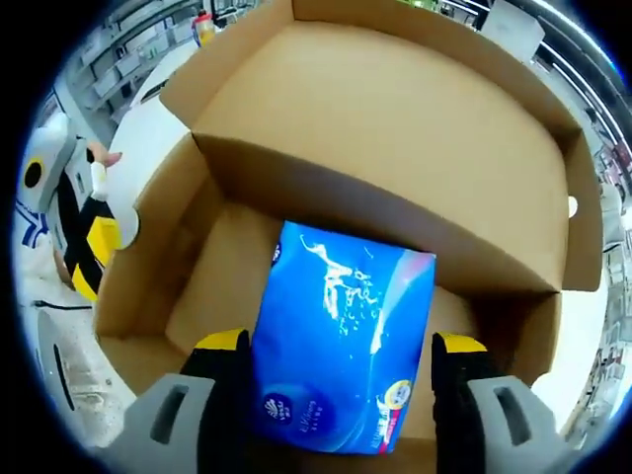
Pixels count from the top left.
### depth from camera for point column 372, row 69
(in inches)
4.0

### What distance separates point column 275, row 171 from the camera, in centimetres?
11.0

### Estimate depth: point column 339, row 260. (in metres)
0.110

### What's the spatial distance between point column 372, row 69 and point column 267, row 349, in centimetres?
17.7

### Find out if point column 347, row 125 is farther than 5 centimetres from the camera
Yes

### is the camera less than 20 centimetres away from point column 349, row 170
Yes

